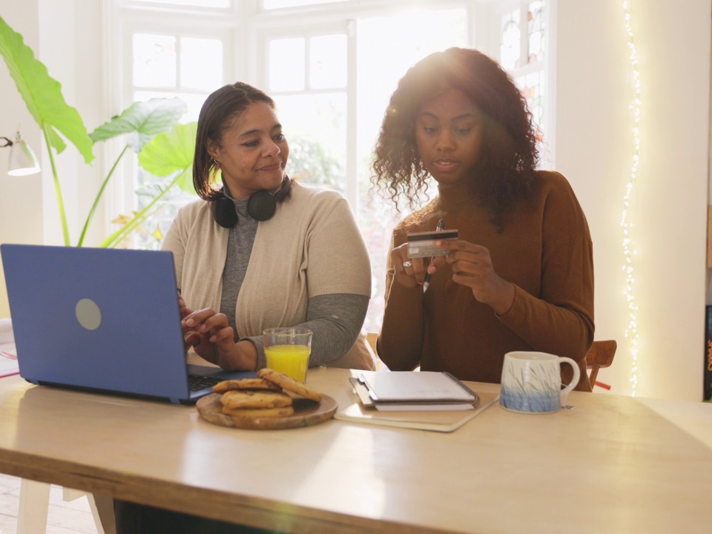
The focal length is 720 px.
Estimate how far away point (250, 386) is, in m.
1.131
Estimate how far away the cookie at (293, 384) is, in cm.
112.0
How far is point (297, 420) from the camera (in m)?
1.070
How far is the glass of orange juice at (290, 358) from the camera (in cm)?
130.4
